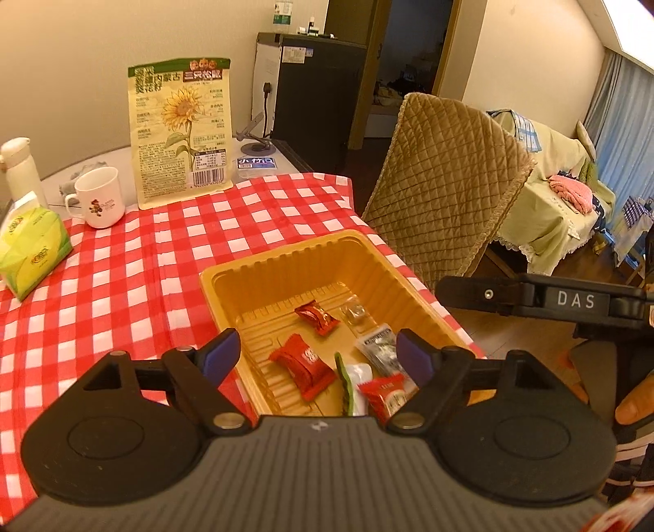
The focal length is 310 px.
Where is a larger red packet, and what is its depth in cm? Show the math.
Position in the image: (307, 365)
Opposite edges: (283, 345), (323, 390)
Apparent size = √((323 − 283)² + (390 − 345)²) = 60 px
Actual size ≈ 6.3 cm
Depth = focal length × actual size / apparent size = 310 × 6.3 / 60 = 32.5 cm
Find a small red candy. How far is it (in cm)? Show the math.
Position in the image: (317, 317)
Opposite edges: (302, 305), (332, 331)
Apparent size = √((332 − 302)² + (331 − 305)²) = 40 px
Actual size ≈ 4.7 cm
Depth = focal length × actual size / apparent size = 310 × 4.7 / 40 = 36.4 cm
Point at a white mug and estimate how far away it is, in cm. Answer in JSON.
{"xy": [100, 196], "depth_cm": 39.3}
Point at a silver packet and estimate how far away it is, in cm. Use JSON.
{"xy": [378, 346], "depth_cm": 33.0}
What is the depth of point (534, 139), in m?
1.647
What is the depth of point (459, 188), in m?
0.751
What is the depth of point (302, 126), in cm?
95.5
